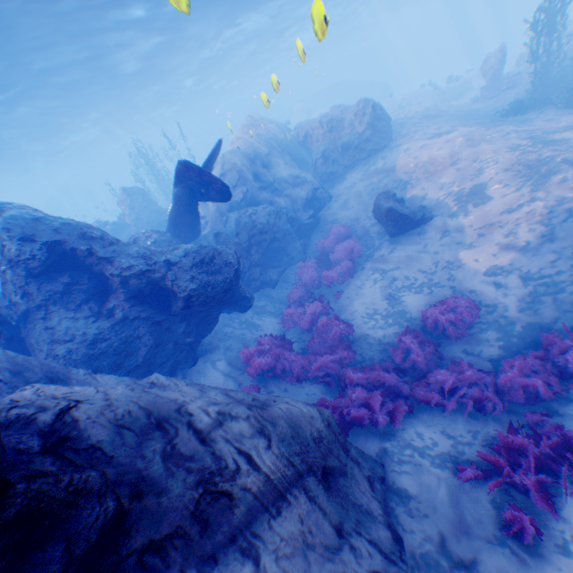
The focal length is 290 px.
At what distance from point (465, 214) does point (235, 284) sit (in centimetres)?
804

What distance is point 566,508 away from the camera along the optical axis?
396 cm

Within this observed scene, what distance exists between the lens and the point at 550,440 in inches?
179

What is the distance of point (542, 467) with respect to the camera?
4.48 m

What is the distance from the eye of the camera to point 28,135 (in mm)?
28469

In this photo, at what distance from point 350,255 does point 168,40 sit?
23.8 meters

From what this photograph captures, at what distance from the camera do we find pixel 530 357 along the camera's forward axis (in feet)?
19.4

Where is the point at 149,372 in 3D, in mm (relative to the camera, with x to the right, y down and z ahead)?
(-3917, 2478, 8219)

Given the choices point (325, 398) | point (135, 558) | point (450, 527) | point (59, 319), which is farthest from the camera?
point (59, 319)

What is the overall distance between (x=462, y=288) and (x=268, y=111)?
59657mm

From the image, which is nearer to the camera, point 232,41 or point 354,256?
point 354,256

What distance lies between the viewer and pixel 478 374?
6160mm

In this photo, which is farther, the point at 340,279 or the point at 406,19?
the point at 406,19

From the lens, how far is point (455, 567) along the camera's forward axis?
3.62m

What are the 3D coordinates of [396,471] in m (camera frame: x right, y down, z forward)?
(1.92, 3.23, 5.01)

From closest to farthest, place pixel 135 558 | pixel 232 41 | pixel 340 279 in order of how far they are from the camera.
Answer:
pixel 135 558
pixel 340 279
pixel 232 41

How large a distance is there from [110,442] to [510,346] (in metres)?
8.02

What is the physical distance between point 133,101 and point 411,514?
42.4 m

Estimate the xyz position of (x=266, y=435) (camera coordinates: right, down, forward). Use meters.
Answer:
(-0.25, 1.82, 3.51)

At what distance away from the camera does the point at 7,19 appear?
521 inches

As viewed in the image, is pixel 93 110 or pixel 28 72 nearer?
pixel 28 72

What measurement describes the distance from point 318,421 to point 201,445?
65.9 inches

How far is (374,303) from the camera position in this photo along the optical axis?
9.70 m
